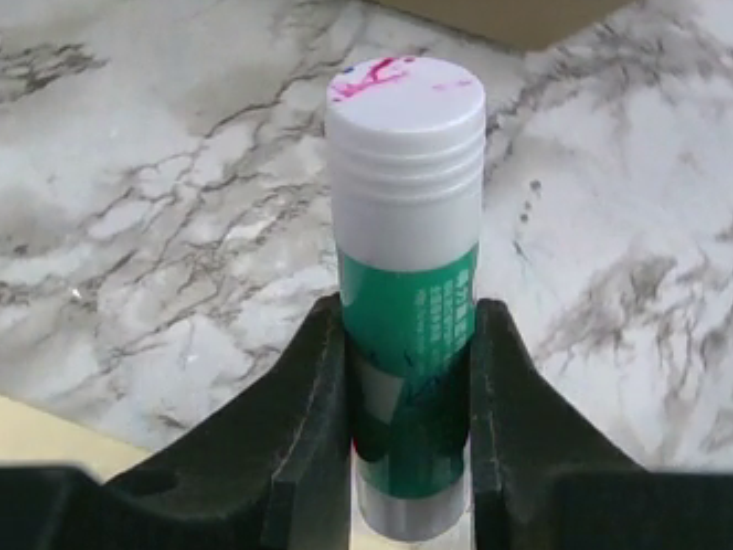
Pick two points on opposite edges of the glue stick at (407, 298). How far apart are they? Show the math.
Actual size ~ 1.7 cm
Opposite edges: (343, 298), (471, 298)
Size in the image = 471 - 343 = 128 px
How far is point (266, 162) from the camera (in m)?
0.352
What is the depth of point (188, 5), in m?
0.350
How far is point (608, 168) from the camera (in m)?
0.468
